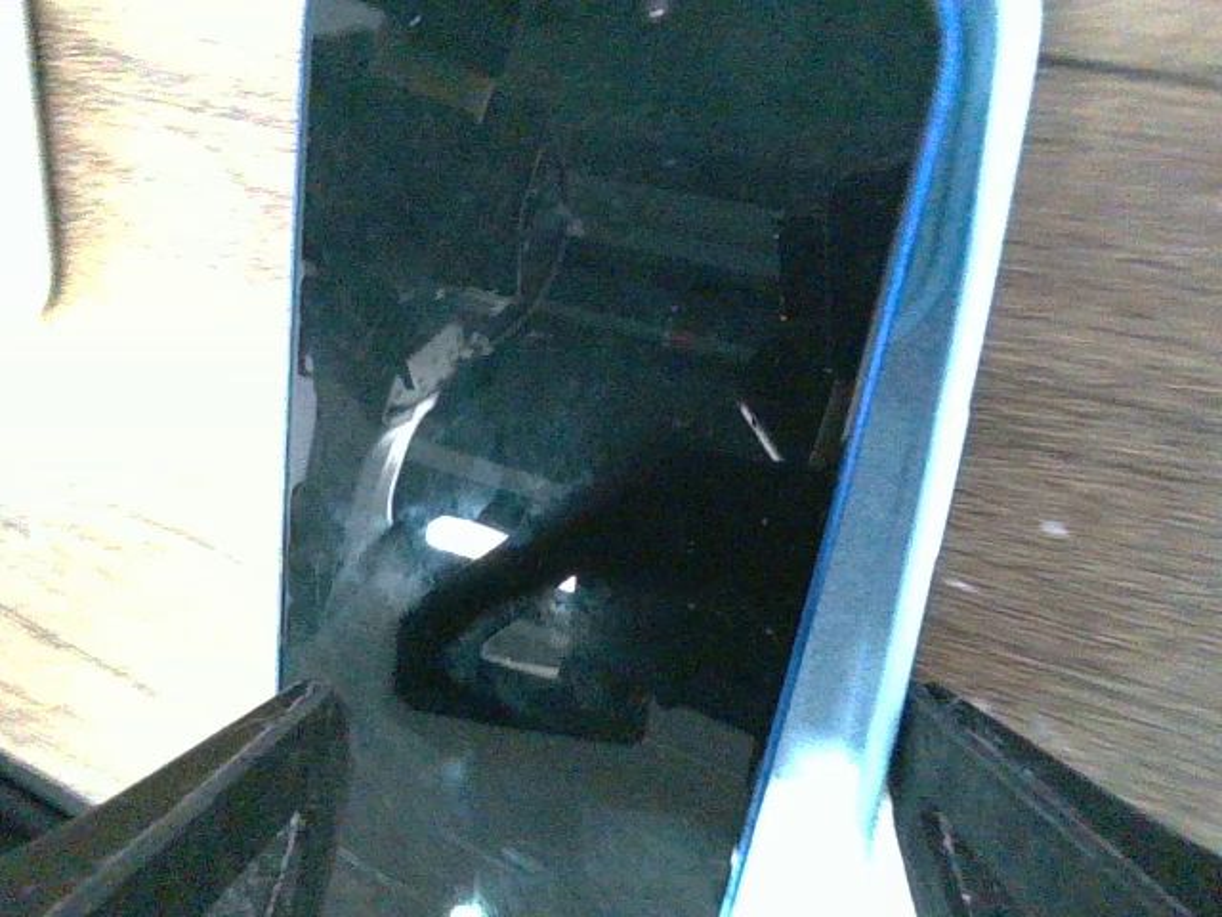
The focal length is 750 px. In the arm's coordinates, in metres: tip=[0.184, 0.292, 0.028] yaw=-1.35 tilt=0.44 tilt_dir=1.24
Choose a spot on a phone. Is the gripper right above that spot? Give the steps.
Phone: at (31, 295)
Going straight down, the gripper lands at: (644, 692)
Gap right in the picture: about -0.119 m
Gap up in the picture: about 0.054 m
Picture right, in the arm's axes = (cos(yaw), sin(yaw)) = (cos(-1.35), sin(-1.35)) = (0.219, -0.976)
Picture up, in the arm's axes = (-sin(yaw), cos(yaw)) = (0.976, 0.219)
Move = gap right * picture right + gap up * picture up = -0.119 * (0.219, -0.976) + 0.054 * (0.976, 0.219) = (0.027, 0.128) m
Goal = tip + move = (0.184, 0.292) + (0.027, 0.128) = (0.211, 0.420) m
Distance to move = sqrt(0.027^2 + 0.128^2) = 0.131 m
Lined up (within 0.02 m)? 0.131 >= 0.02, so no
